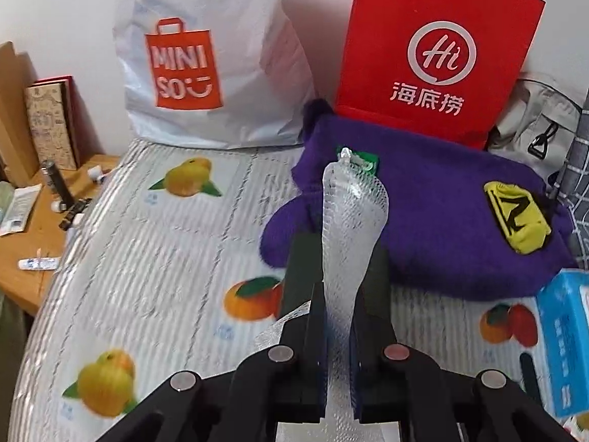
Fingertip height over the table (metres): 0.137
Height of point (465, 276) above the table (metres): 0.030
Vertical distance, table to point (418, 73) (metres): 0.120
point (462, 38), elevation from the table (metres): 0.181
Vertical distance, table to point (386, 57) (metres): 0.130
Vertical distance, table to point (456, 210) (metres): 0.000
